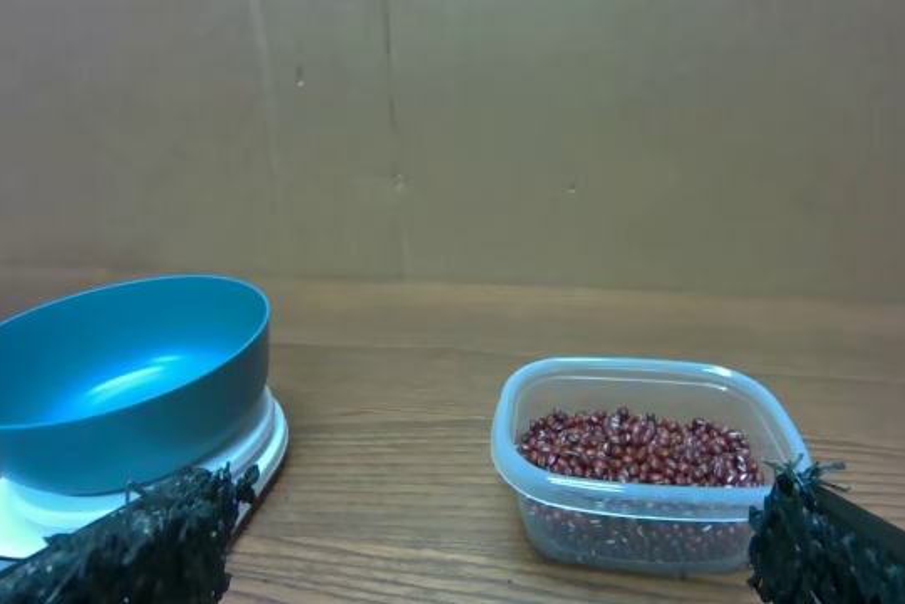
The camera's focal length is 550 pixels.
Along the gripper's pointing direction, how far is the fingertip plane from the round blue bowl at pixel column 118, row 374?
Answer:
24.6 cm.
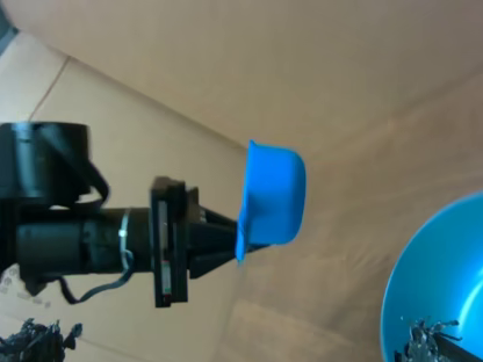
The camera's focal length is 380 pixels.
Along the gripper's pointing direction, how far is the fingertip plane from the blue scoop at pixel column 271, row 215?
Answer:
18.3 cm.
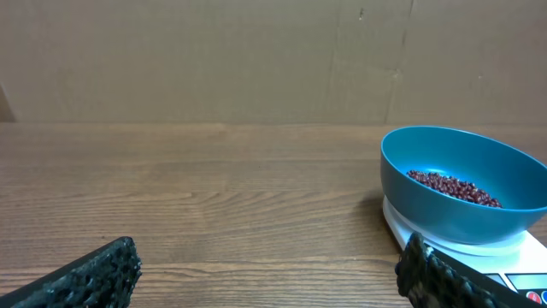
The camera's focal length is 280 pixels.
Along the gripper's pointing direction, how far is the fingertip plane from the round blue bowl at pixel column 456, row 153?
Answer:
27.2 cm.
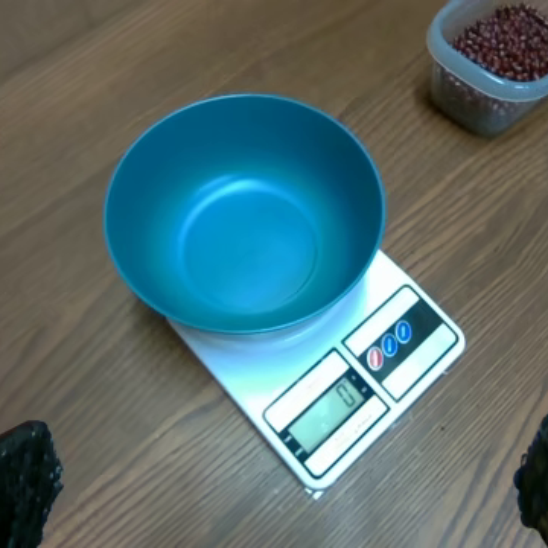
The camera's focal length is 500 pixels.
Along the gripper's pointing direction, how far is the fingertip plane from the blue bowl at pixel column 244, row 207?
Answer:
28.1 cm.
